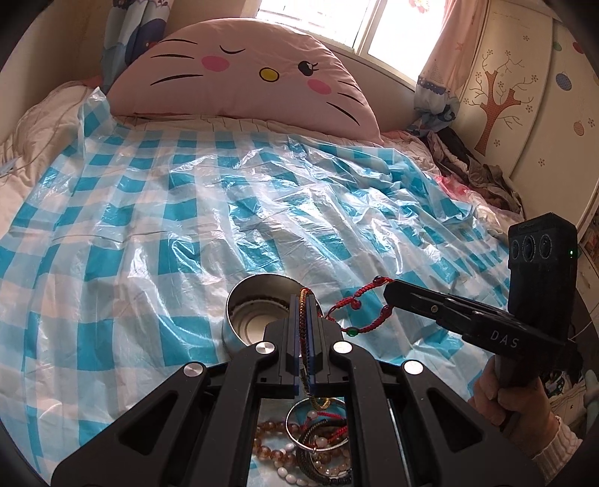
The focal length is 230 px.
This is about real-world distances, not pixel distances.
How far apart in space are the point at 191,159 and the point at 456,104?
1479 mm

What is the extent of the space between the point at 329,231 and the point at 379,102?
113.0 centimetres

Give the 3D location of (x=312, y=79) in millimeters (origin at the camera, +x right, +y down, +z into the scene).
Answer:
(54, -617, 705)

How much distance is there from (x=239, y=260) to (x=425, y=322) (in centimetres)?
28.2

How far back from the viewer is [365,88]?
100.1cm

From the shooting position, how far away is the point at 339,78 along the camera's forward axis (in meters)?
0.757

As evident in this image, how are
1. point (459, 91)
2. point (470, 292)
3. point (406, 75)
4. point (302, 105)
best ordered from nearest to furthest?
1. point (470, 292)
2. point (302, 105)
3. point (459, 91)
4. point (406, 75)

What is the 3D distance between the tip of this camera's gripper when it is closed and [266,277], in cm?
12.0

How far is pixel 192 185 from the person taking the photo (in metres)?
0.390

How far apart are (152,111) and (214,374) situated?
2.756 ft

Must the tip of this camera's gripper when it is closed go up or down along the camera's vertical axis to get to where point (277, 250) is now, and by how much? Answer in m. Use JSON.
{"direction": "up", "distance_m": 0.026}

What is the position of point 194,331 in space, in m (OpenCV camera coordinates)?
(-0.104, 0.088, 0.205)

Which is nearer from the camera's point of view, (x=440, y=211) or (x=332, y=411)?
(x=332, y=411)

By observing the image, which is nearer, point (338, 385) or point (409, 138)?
point (338, 385)

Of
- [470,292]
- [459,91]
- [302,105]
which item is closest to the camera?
[470,292]

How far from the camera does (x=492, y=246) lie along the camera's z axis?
0.593 m

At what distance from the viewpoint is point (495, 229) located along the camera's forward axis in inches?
23.99

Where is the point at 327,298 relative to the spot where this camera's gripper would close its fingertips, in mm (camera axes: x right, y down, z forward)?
(38, 34, 157)

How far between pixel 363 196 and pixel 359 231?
0.683 feet

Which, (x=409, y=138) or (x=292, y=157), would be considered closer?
(x=292, y=157)

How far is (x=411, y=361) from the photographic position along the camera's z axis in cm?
6.5

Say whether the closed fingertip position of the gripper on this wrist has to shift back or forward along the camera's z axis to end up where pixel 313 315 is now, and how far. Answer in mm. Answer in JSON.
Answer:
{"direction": "back", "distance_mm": 31}

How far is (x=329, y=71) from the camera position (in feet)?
2.399

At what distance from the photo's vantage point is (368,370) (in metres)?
0.065

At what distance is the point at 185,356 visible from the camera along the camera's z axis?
0.178 meters

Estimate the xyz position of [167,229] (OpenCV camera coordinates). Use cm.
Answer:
(-18.2, -2.0, 28.5)

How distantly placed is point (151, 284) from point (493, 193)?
4.569ft
